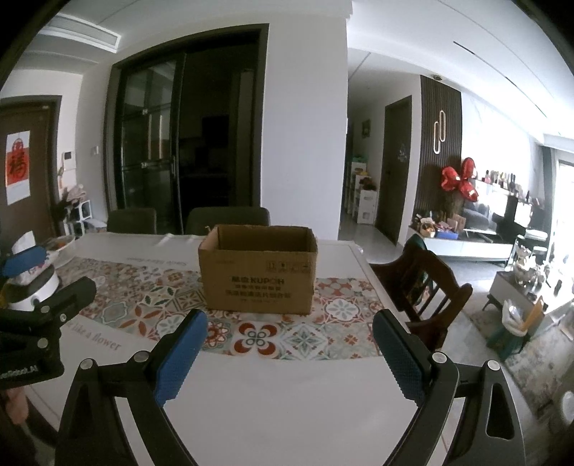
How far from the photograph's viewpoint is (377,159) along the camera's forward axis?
343.7cm

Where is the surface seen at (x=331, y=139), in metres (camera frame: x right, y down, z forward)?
(0.291, -0.757, 1.419)

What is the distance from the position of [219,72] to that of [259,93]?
0.518m

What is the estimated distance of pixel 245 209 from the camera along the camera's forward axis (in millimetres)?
917

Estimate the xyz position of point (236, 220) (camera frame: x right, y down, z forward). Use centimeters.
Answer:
(-22.5, -10.9, 91.0)

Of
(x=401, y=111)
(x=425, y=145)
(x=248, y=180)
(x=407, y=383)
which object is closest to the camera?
(x=407, y=383)

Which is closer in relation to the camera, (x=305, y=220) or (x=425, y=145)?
(x=305, y=220)

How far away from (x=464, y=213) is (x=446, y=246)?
2.196 feet

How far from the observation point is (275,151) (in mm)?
1449

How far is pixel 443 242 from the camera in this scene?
2.057 m

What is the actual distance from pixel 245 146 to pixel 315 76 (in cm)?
76.9

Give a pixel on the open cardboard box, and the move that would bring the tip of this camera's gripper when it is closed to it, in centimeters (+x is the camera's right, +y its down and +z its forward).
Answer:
[258,282], offset (-6.4, 3.3, 29.7)

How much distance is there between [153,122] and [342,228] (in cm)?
296.1

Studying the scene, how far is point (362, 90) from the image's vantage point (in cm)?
285.8

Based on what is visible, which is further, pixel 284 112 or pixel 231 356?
pixel 284 112

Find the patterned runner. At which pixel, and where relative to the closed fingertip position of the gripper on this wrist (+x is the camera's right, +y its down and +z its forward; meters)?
[258, 335], offset (-0.064, 0.135, 0.271)

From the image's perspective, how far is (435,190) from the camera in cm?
222.6

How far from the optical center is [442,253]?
6.942 feet

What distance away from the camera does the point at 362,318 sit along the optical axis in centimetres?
45.4
